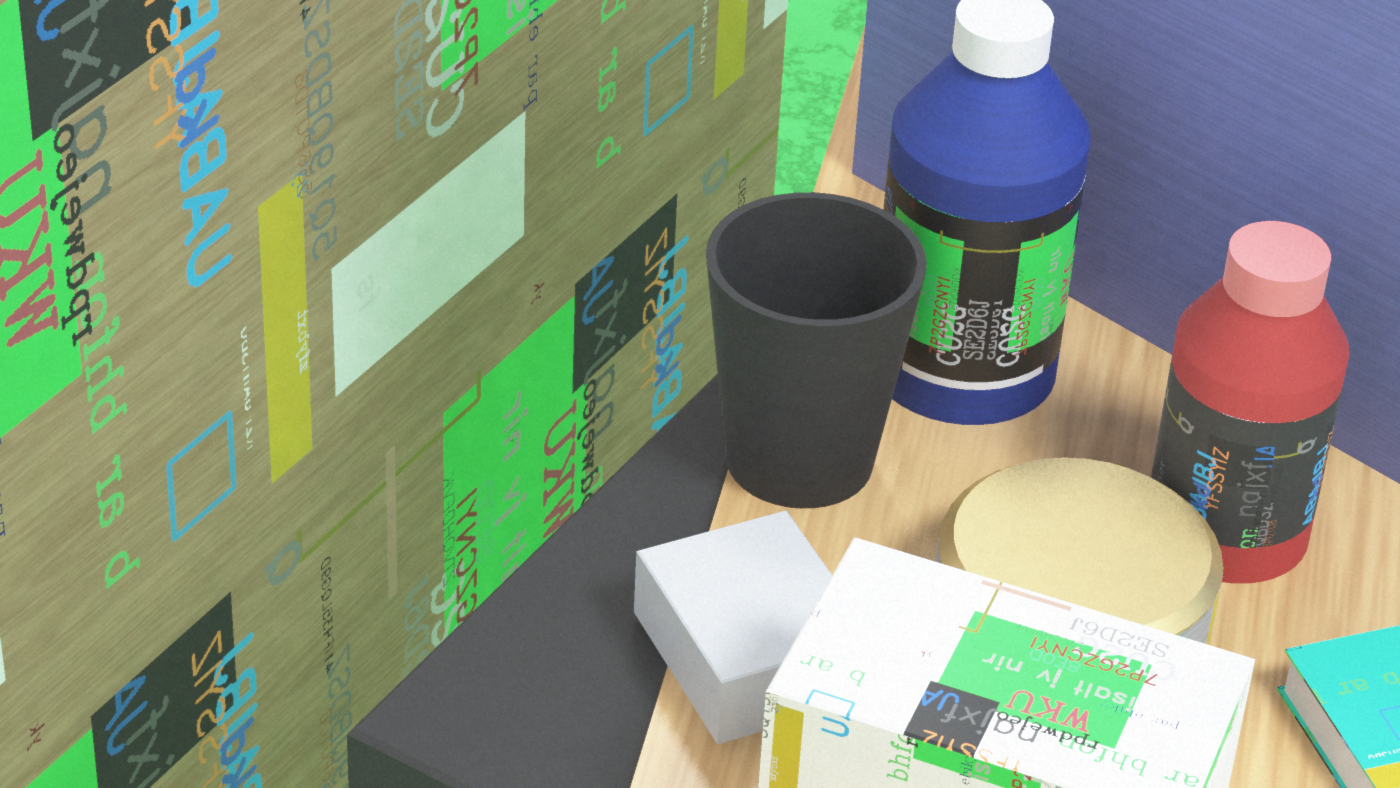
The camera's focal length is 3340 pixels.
Q: Estimate the camera's range to the bottle at (988, 216). Report lengths in m. No need to be exact. Just the number.
A: 1.04
Q: Which of the two, pixel (662, 373) or the block at (729, 613), is further from the camera?
A: pixel (662, 373)
Q: does the camera sit more than 1.6 metres from pixel (854, 377)
Reply YES or NO.
A: NO.
Q: I need the actual distance from the cup at (802, 369) to pixel (946, 275), not the on-screen one. Report lengths in m. No need to be exact. Just the number.
A: 0.07
Q: For pixel (988, 699) and pixel (1299, 564), whose distance to the camera is larger?
A: pixel (1299, 564)
